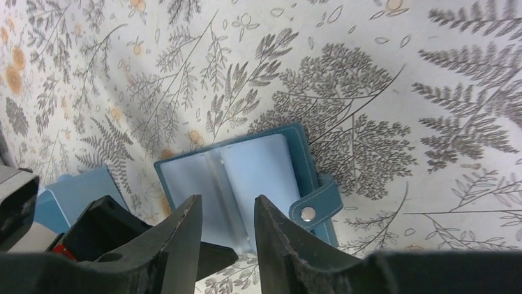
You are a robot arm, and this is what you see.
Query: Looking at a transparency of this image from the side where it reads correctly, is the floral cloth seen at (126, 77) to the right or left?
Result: left
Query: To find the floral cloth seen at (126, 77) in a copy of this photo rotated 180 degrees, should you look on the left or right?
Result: right
